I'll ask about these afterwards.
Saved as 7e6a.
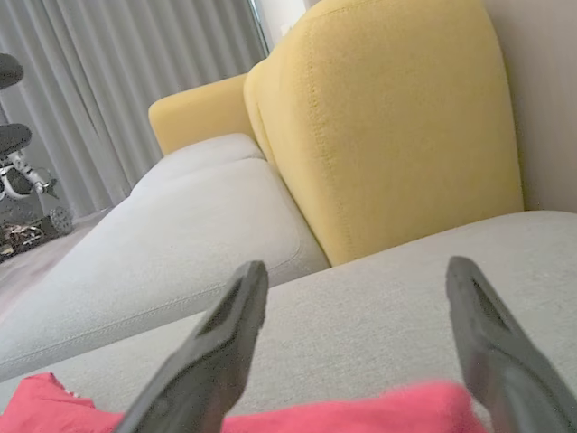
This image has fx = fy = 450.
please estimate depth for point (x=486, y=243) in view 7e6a 0.451 m.
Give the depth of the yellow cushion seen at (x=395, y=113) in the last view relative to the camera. 0.574 m.
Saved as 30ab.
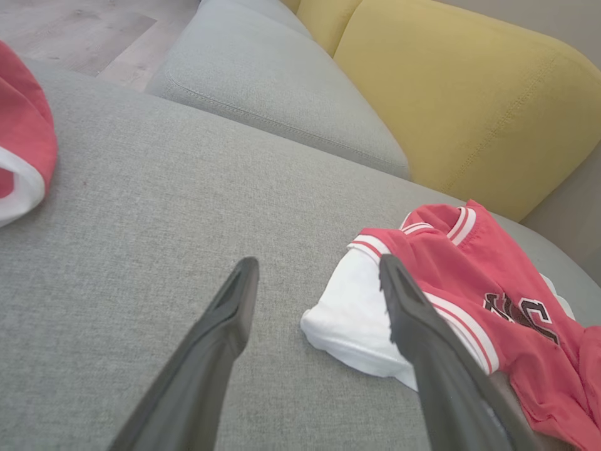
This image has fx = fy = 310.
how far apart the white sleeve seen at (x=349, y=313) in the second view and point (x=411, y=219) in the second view 0.141 m.
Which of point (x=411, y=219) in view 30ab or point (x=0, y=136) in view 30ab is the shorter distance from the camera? Point (x=0, y=136) in view 30ab.
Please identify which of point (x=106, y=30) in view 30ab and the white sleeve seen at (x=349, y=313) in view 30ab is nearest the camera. The white sleeve seen at (x=349, y=313) in view 30ab.
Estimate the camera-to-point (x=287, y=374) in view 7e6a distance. 0.333 m.
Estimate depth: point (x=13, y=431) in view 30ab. 0.112 m.
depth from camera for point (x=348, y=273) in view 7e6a 0.485 m.
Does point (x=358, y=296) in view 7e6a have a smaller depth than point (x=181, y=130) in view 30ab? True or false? False.
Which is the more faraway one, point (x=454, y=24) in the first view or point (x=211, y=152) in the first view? Point (x=211, y=152) in the first view.
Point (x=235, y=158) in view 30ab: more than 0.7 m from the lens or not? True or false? False.
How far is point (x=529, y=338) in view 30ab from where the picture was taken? 0.214 m.
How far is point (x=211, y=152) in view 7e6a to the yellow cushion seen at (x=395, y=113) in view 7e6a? 1.674 m.
